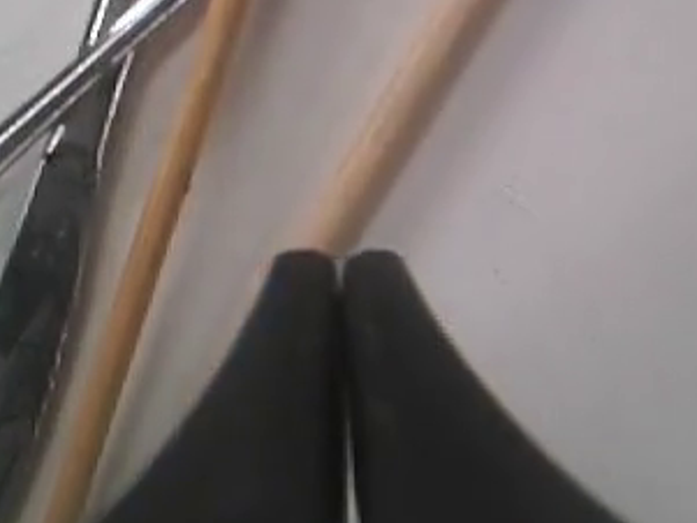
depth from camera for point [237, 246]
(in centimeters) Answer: Roughly 22 cm.
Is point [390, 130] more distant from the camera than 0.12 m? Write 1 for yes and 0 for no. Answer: 1
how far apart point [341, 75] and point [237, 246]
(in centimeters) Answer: Roughly 4 cm.
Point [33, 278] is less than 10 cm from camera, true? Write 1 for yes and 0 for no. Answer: 0
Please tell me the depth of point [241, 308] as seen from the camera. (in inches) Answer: Roughly 9 in.
